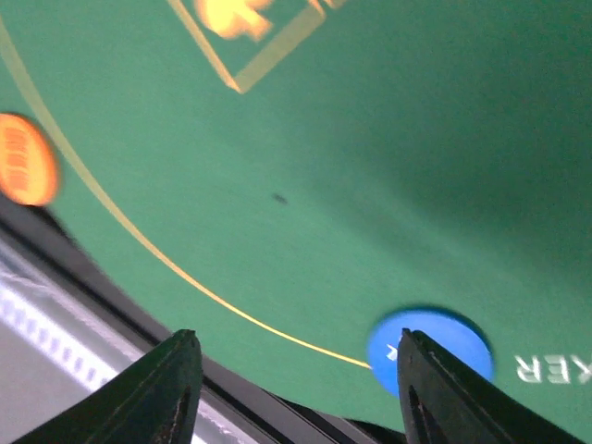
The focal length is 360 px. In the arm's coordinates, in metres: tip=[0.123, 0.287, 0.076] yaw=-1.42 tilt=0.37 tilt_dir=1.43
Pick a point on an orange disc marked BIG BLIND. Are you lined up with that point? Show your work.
Orange disc marked BIG BLIND: pixel (28, 159)
Where the gripper would land: (351, 261)
Gap right in the image: about -0.174 m
Gap up in the image: about 0.034 m
Image right, in the arm's axes = (cos(yaw), sin(yaw)) = (cos(-1.42), sin(-1.42)) = (0.150, -0.989)
Image up, in the arm's axes = (-sin(yaw), cos(yaw)) = (0.989, 0.150)
Move = gap right * image right + gap up * image up = -0.174 * (0.150, -0.989) + 0.034 * (0.989, 0.150) = (0.008, 0.177) m
Target = tip + move = (0.123, 0.287) + (0.008, 0.177) = (0.131, 0.464) m
Length of the move = sqrt(0.008^2 + 0.177^2) = 0.177 m
Lined up (within 0.02 m)? 0.177 >= 0.02, so no
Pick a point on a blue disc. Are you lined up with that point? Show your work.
Blue disc: pixel (442, 327)
Where the gripper would land: (351, 261)
Gap right in the image: about 0.038 m
Gap up in the image: about -0.022 m
Image right, in the arm's axes = (cos(yaw), sin(yaw)) = (cos(-1.42), sin(-1.42)) = (0.150, -0.989)
Image up, in the arm's axes = (-sin(yaw), cos(yaw)) = (0.989, 0.150)
Move = gap right * image right + gap up * image up = 0.038 * (0.150, -0.989) + (-0.022) * (0.989, 0.150) = (-0.016, -0.041) m
Target = tip + move = (0.123, 0.287) + (-0.016, -0.041) = (0.107, 0.246) m
Length of the move = sqrt((-0.016)^2 + (-0.041)^2) = 0.044 m
Lined up (within 0.02 m)? 0.044 >= 0.02, so no
